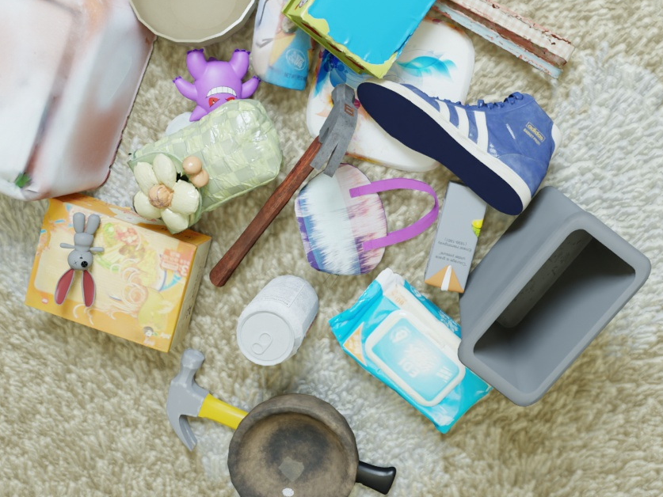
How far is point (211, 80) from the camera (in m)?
0.85
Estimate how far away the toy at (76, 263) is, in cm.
86.3
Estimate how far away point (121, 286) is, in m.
0.88
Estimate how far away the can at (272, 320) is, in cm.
88.1
